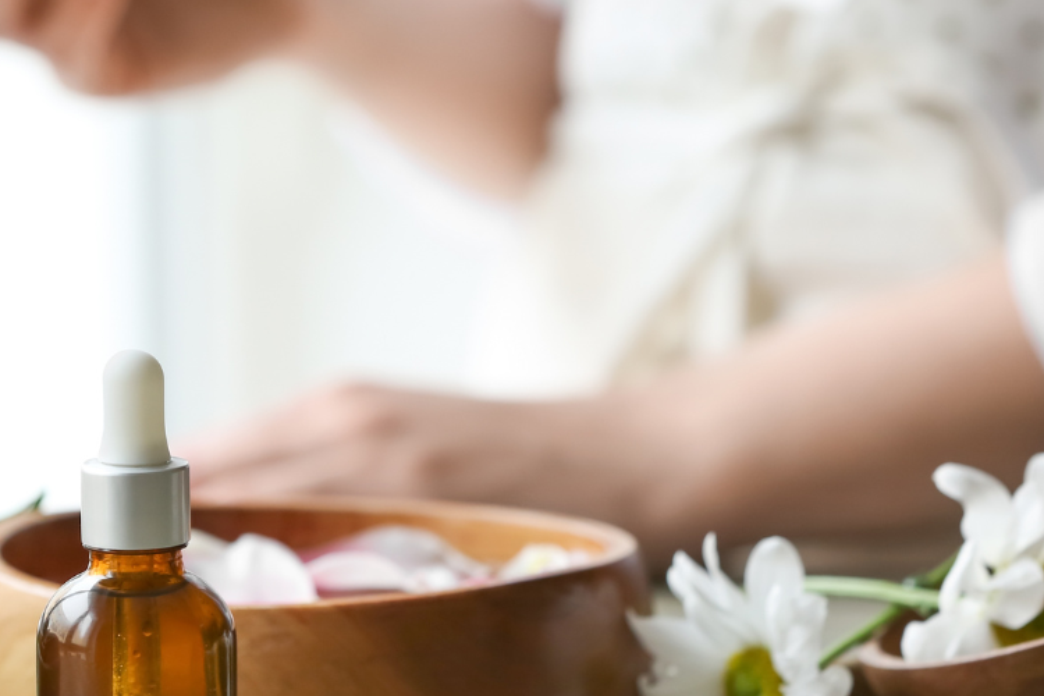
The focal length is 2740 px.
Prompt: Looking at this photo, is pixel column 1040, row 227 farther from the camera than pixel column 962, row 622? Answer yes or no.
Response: Yes.

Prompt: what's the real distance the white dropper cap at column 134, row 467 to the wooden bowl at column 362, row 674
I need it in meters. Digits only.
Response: 0.087

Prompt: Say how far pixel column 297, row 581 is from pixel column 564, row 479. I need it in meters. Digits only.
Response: 0.250

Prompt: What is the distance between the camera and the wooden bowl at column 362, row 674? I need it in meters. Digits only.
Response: 0.597

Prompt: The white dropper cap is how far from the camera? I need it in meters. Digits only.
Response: 0.541

